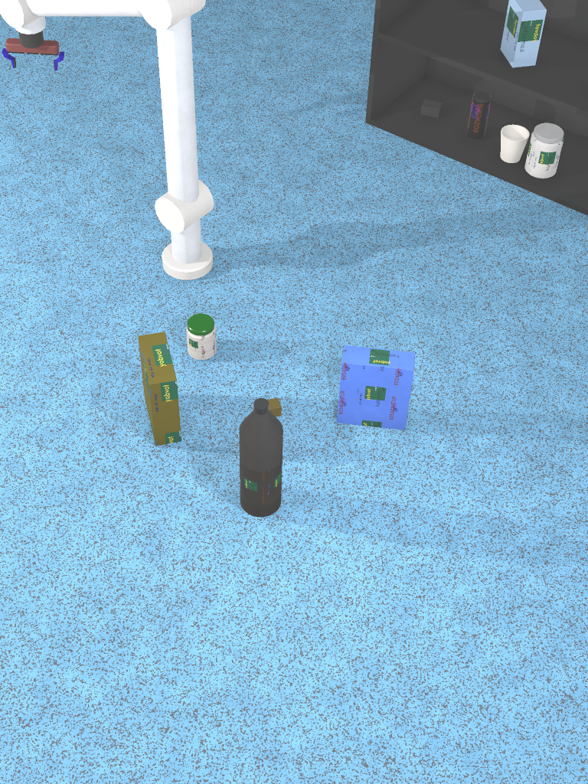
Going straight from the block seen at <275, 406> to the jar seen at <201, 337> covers 0.25 metres.
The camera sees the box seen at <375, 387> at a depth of 2.46 metres.
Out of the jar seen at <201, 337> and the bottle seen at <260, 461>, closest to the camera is the bottle.
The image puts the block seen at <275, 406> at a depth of 2.55 metres.
